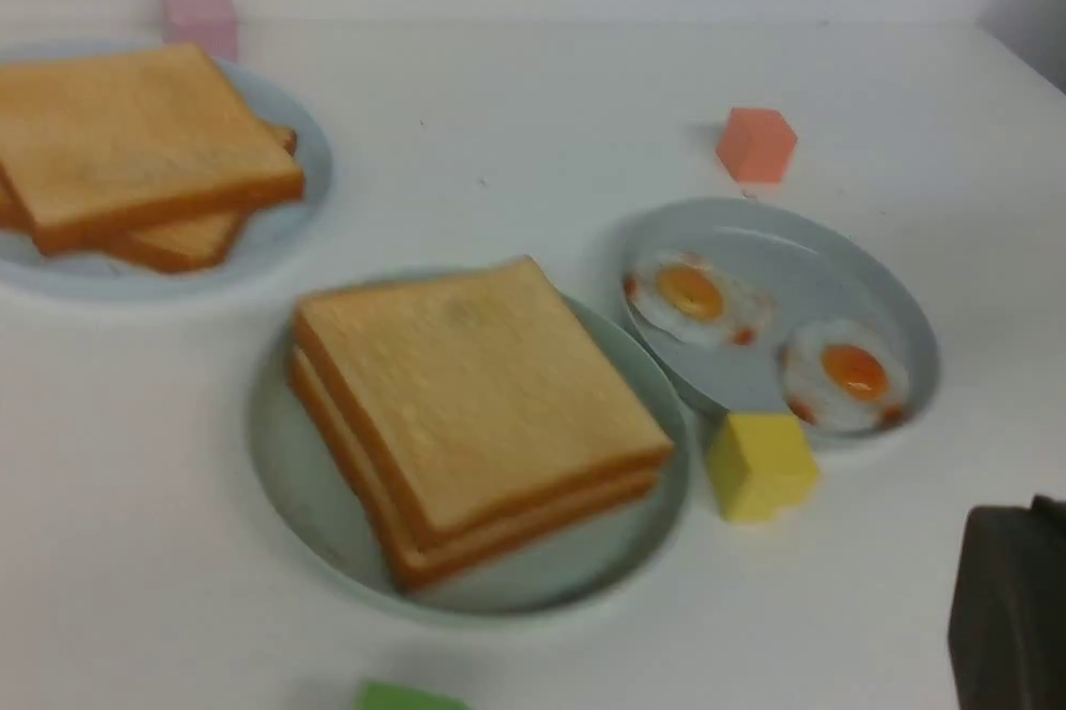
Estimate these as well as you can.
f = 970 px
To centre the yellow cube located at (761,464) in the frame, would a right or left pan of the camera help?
Right

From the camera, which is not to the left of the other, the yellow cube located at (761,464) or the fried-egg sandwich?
The yellow cube

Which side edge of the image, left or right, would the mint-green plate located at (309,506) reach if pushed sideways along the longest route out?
Right

